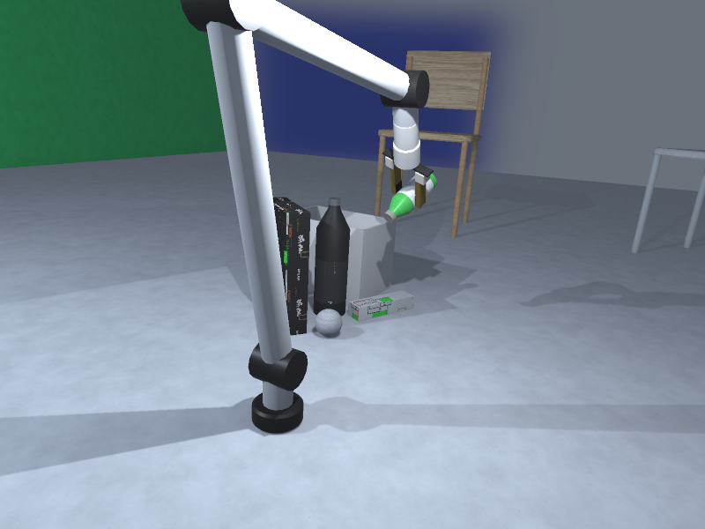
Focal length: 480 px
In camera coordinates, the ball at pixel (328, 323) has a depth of 1.12 m.
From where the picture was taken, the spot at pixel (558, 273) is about 1.77 m away.
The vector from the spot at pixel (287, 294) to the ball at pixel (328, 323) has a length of 0.12 m.
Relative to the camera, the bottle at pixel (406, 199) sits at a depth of 1.13 m.
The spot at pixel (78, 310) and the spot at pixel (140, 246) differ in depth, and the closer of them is the spot at pixel (78, 310).
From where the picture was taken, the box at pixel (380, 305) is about 1.29 m away.
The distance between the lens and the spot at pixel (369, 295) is 1.41 m.
